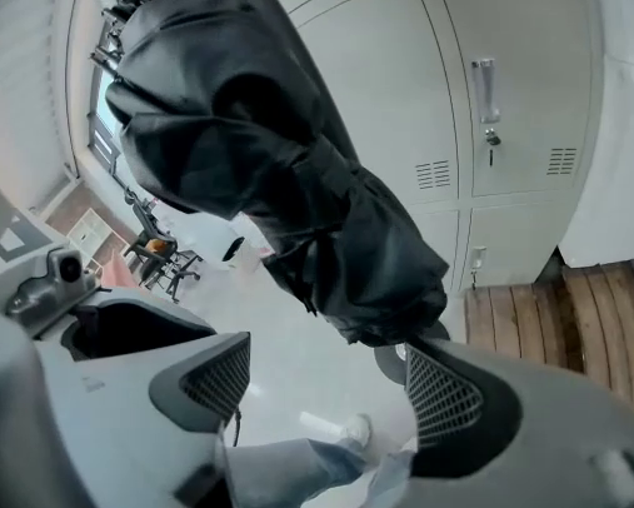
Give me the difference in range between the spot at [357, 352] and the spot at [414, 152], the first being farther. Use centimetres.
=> 40.9cm.
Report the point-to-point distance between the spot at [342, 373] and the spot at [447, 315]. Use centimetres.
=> 47.3cm.
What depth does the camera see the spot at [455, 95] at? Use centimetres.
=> 19.8cm.
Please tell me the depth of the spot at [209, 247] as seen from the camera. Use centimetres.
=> 131.2cm.
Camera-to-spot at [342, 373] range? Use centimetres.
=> 69.0cm.
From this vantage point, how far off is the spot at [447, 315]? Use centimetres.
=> 62.3cm.
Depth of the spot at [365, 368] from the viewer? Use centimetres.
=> 65.9cm.
